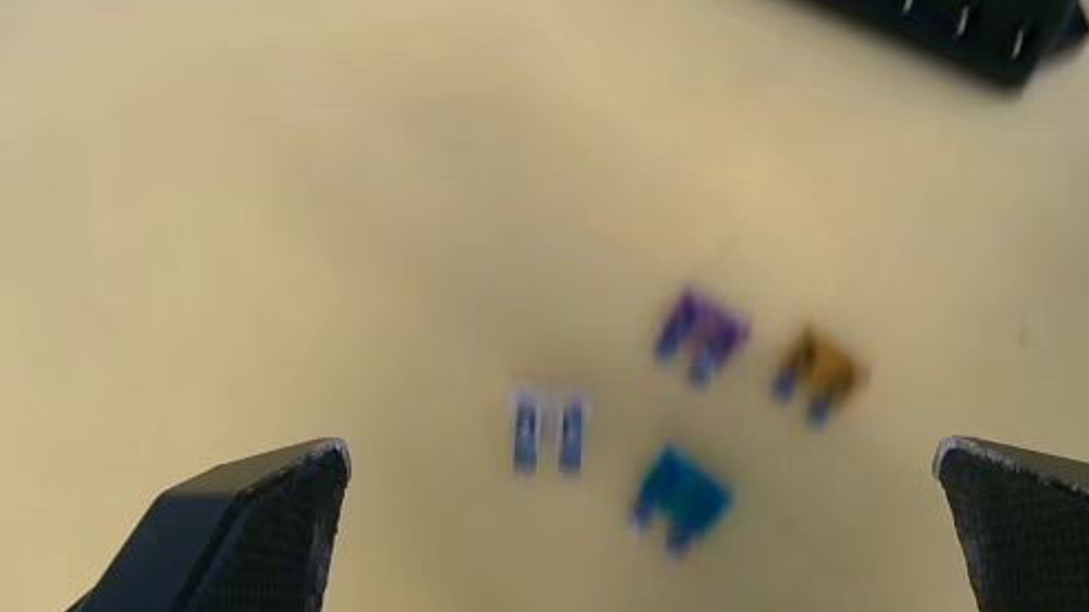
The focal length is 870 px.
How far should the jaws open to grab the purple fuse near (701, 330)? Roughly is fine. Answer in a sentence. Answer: The purple fuse near (701, 330) is roughly 2 cm across.
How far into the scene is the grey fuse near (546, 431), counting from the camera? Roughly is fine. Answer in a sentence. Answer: In this image, the depth of the grey fuse near (546, 431) is roughly 20 cm.
